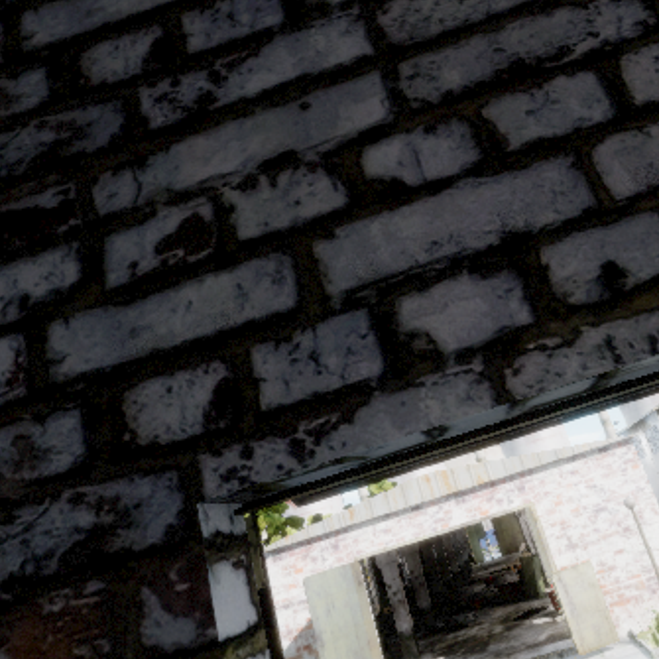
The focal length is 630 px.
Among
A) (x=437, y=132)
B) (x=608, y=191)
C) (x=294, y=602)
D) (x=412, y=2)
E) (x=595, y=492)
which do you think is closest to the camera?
(x=608, y=191)

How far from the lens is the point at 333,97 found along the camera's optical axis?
199 cm

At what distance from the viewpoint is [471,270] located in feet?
5.62

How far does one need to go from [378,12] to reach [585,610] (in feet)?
59.6

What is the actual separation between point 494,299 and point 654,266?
43cm

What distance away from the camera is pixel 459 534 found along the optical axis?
190 ft

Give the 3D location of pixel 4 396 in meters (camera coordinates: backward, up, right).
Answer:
(-2.00, -0.19, -0.94)

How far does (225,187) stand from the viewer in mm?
2003

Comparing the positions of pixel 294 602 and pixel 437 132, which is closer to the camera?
pixel 437 132

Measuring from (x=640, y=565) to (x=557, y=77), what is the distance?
19305 millimetres

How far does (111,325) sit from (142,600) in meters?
0.77

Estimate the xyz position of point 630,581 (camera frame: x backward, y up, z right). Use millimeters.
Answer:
(-17504, -7160, 8657)

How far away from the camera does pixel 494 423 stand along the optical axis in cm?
187

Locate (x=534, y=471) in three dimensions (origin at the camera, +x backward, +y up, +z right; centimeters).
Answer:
(-1900, -432, 637)

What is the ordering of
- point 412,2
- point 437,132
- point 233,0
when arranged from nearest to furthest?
point 437,132 < point 412,2 < point 233,0

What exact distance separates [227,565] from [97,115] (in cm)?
153

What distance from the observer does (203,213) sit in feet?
6.55

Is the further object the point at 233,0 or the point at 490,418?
the point at 233,0

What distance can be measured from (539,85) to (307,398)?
1.16 m

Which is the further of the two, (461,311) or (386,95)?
(386,95)

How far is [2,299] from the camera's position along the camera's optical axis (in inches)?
82.8

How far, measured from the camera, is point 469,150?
1.81 metres

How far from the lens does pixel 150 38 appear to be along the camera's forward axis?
2259mm
